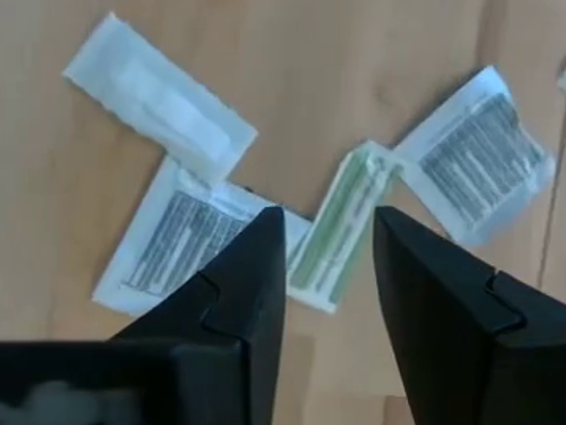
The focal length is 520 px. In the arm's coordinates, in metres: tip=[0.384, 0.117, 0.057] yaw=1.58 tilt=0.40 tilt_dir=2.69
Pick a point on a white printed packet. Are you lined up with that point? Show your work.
White printed packet: at (181, 242)
Where the gripper would land: (285, 199)
Gap right in the image ~ -0.035 m
Gap up in the image ~ -0.014 m
Image right, in the arm's axes = (cos(yaw), sin(yaw)) = (cos(1.58), sin(1.58)) = (-0.009, 1.000)
Image up, in the arm's axes = (-sin(yaw), cos(yaw)) = (-1.000, -0.009)
Move = gap right * image right + gap up * image up = -0.035 * (-0.009, 1.000) + (-0.014) * (-1.000, -0.009) = (0.014, -0.035) m
Goal = tip + move = (0.384, 0.117) + (0.014, -0.035) = (0.398, 0.082) m
Length of the move = sqrt(0.014**2 + (-0.035)**2) = 0.038 m
Lined up (within 0.02 m)? 0.038 >= 0.02, so no
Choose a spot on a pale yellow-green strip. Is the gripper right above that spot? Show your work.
Pale yellow-green strip: at (340, 225)
Where the gripper would land: (285, 199)
Gap right in the image ~ 0.020 m
Gap up in the image ~ -0.010 m
Image right, in the arm's axes = (cos(yaw), sin(yaw)) = (cos(1.58), sin(1.58)) = (-0.009, 1.000)
Image up, in the arm's axes = (-sin(yaw), cos(yaw)) = (-1.000, -0.009)
Move = gap right * image right + gap up * image up = 0.020 * (-0.009, 1.000) + (-0.010) * (-1.000, -0.009) = (0.010, 0.020) m
Goal = tip + move = (0.384, 0.117) + (0.010, 0.020) = (0.394, 0.137) m
Length of the move = sqrt(0.010**2 + 0.020**2) = 0.022 m
Lined up (within 0.02 m)? 0.022 >= 0.02, so no
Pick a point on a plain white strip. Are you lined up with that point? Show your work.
Plain white strip: at (163, 108)
Where the gripper would land: (285, 199)
Gap right in the image ~ -0.041 m
Gap up in the image ~ 0.029 m
Image right, in the arm's axes = (cos(yaw), sin(yaw)) = (cos(1.58), sin(1.58)) = (-0.009, 1.000)
Image up, in the arm's axes = (-sin(yaw), cos(yaw)) = (-1.000, -0.009)
Move = gap right * image right + gap up * image up = -0.041 * (-0.009, 1.000) + 0.029 * (-1.000, -0.009) = (-0.029, -0.041) m
Goal = tip + move = (0.384, 0.117) + (-0.029, -0.041) = (0.355, 0.076) m
Length of the move = sqrt((-0.029)**2 + (-0.041)**2) = 0.050 m
Lined up (within 0.02 m)? 0.050 >= 0.02, so no
